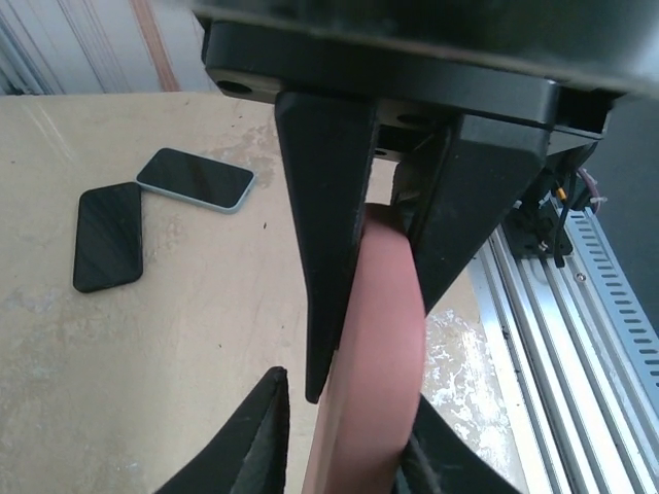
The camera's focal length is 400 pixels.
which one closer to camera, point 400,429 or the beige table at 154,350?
Pretty sure it's point 400,429.

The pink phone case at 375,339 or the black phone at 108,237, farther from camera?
The black phone is the more distant one.

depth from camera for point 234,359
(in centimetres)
39.7 cm or so.

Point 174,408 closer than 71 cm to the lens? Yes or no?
yes

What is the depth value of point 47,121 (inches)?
Close to 23.9 in.

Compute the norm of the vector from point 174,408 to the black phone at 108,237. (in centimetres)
Roughly 22.3 cm.

